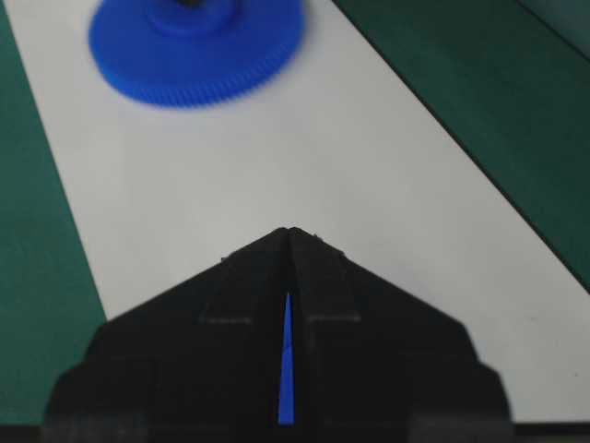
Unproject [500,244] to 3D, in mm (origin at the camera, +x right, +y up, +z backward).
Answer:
(108, -7, -311)

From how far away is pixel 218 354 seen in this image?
0.08m

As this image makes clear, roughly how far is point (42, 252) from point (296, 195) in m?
0.15

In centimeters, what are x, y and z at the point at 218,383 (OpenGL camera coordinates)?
(-0.9, -1.8, -7.2)

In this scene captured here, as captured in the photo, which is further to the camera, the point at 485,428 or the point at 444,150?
the point at 444,150

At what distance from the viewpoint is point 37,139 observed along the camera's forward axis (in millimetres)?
402

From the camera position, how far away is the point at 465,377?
7.2 centimetres

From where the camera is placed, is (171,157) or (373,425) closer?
(373,425)

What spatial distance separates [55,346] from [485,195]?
244 mm

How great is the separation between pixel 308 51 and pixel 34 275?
8.75 inches

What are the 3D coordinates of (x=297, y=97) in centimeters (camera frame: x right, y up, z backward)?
(0.4, 8.5, -38.1)

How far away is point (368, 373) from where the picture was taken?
74 millimetres

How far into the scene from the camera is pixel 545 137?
0.35 m

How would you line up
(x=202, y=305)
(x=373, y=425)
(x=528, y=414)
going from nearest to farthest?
(x=373, y=425) < (x=202, y=305) < (x=528, y=414)

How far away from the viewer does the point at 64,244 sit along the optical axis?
353 millimetres

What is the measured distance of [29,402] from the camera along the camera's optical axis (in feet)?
0.99

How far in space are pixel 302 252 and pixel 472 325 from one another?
0.643 ft

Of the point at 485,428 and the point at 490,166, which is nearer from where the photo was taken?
the point at 485,428

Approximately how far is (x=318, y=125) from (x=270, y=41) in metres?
0.07

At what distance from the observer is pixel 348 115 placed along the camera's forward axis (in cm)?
36.8

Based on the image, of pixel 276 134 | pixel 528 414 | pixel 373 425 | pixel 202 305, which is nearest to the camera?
pixel 373 425

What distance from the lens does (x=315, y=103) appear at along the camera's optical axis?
37.6cm

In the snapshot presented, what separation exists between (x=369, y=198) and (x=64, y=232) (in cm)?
18.0
